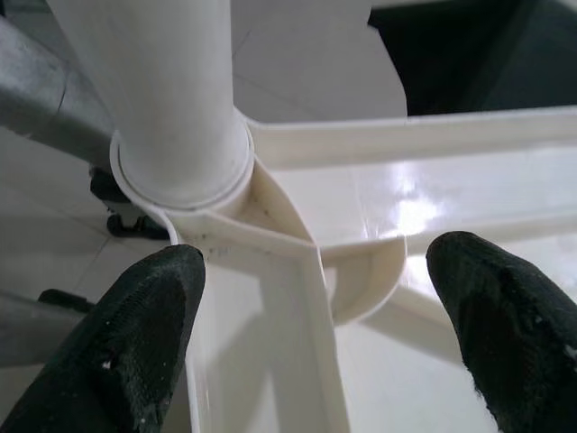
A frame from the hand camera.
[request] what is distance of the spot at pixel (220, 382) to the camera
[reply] Depth: 13.7 centimeters.
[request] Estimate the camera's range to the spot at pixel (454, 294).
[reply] It's about 9.0 centimeters away.
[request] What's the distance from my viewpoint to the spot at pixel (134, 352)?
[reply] I'd say 6.5 centimeters.
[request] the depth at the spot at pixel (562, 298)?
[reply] It's roughly 6.6 centimeters from the lens.
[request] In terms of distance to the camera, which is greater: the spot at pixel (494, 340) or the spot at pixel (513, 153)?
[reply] It's the spot at pixel (513, 153).
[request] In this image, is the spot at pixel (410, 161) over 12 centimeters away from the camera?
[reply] yep
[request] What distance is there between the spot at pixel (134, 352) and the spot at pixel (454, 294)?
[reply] Roughly 7.3 centimeters in a straight line.
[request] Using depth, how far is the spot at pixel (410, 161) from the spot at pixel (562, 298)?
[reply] It's about 13.1 centimeters.
